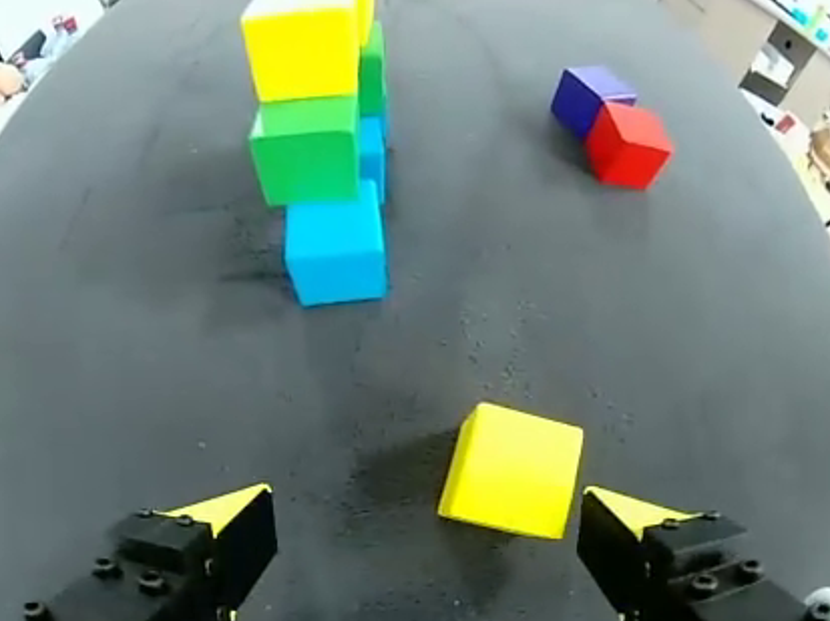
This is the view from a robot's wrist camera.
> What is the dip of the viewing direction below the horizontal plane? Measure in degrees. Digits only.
63
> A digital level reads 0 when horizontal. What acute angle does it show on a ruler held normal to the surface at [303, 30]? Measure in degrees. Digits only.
5
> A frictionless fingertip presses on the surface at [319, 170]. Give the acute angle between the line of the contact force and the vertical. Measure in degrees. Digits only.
87
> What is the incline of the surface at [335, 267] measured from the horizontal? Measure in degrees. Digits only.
84
